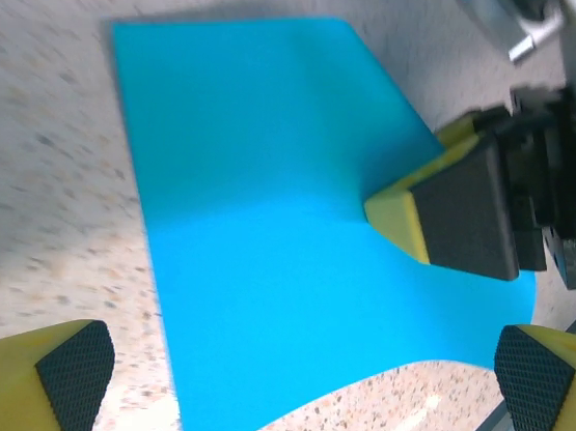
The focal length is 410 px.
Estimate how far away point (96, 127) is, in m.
0.162
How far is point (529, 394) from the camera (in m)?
0.079
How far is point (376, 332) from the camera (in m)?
0.223
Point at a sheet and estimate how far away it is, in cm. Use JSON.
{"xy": [267, 246], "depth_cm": 19.8}
